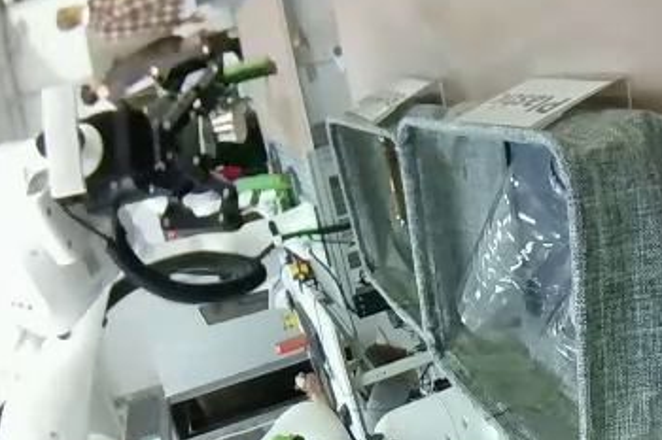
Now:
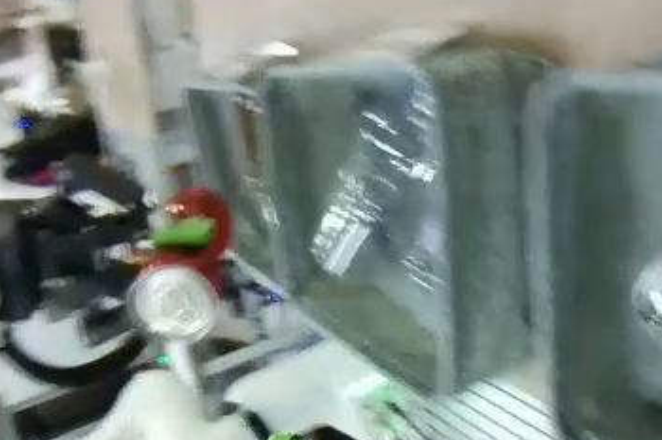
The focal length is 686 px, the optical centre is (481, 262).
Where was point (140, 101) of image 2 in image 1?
[298, 114]
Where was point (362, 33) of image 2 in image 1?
[504, 78]
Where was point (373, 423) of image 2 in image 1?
out of view
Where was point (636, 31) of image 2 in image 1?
out of view
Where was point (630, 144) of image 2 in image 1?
out of view
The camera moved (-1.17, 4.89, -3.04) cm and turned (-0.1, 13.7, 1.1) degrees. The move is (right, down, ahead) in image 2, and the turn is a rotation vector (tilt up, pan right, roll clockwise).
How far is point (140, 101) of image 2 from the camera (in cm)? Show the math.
In image 1: (298, 114)
Lens distortion: too large to triangulate
Depth ~ 208.1 cm
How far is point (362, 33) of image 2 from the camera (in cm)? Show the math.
In image 1: (504, 78)
Lens distortion: too large to triangulate
Depth ~ 57.5 cm
